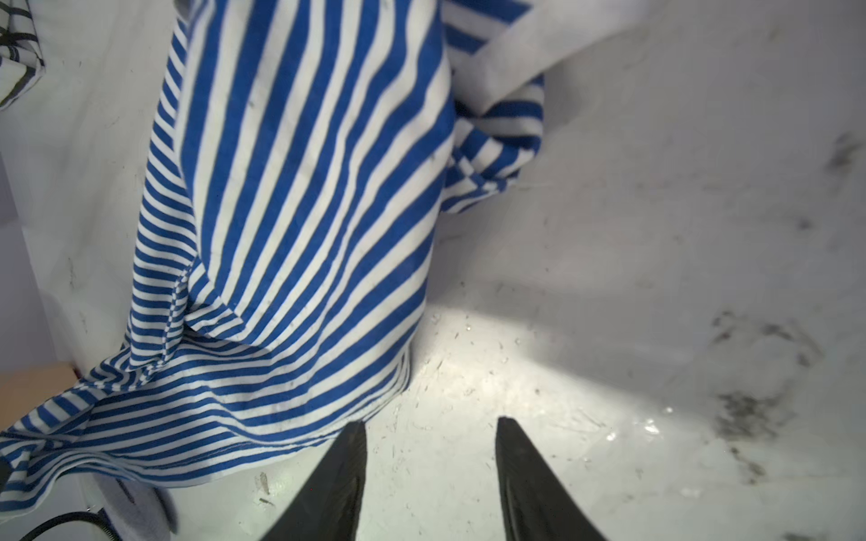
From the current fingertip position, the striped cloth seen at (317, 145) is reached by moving 3.2 centimetres left, 7.6 centimetres up and 3.4 centimetres forward.
